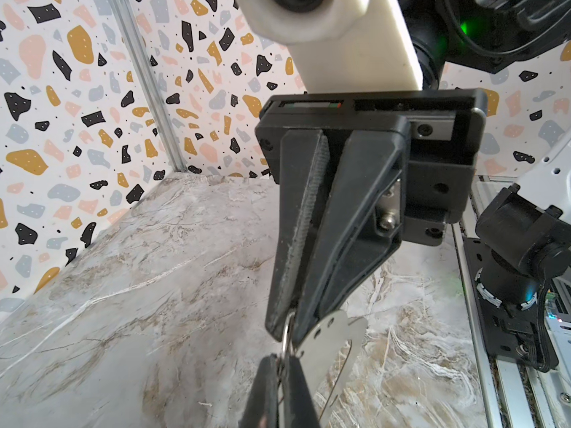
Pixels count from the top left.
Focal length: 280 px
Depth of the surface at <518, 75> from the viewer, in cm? 52.3 cm.
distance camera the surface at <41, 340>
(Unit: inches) 17.3 in.
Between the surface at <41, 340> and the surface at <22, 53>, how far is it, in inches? 18.3 in.
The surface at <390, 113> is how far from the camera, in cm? 11.3 cm.
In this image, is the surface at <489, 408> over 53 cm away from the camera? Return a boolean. False
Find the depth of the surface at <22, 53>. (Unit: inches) 19.6 in.
